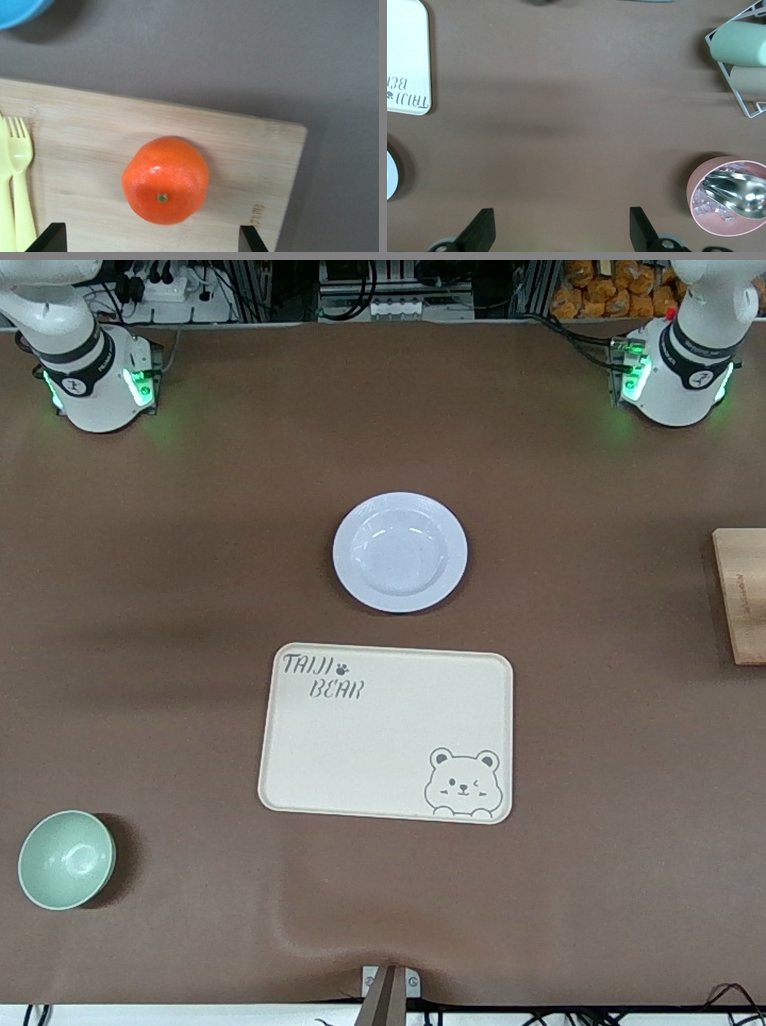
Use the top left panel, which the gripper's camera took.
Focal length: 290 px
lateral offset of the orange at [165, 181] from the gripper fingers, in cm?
right 0.6 cm

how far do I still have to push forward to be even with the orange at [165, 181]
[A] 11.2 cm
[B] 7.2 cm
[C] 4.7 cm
[B] 7.2 cm

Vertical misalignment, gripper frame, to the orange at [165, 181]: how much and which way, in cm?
up 1.5 cm

